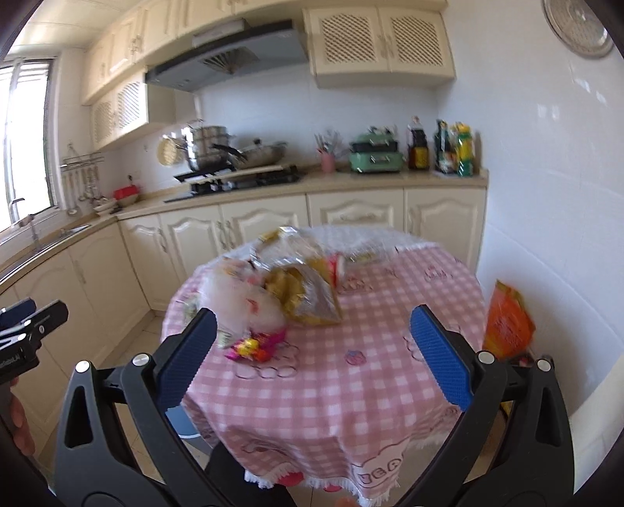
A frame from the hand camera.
Question: how far between the point at (455,357) and the point at (263,99)
[A] 5.32 m
[B] 2.97 m
[C] 1.65 m
[D] 9.56 m
Answer: C

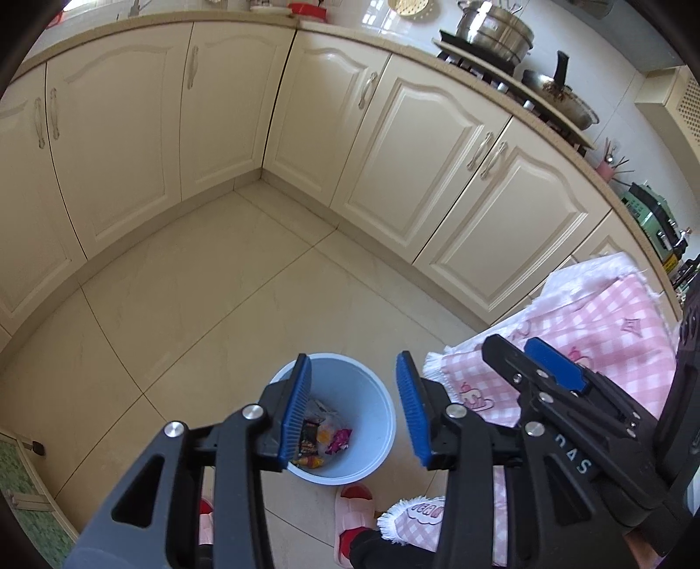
Question: how far between the point at (299,305) and the point at (270,260)
[A] 0.21 m
[B] 0.11 m
[C] 0.39 m
Answer: A

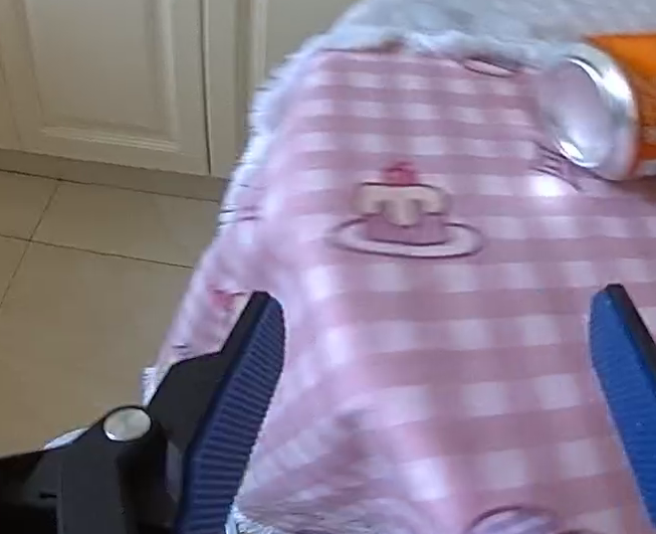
Question: how far between the point at (450,196) and the point at (292,31)
[A] 0.73 m
[B] 1.39 m
Answer: A

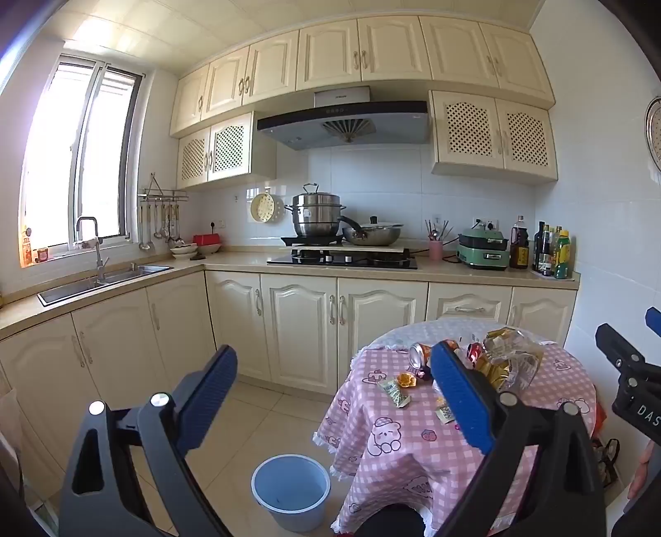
Question: how far between the point at (204,272) and the point at (391,76)
[A] 0.96 m
[B] 0.61 m
[C] 1.53 m
Answer: C

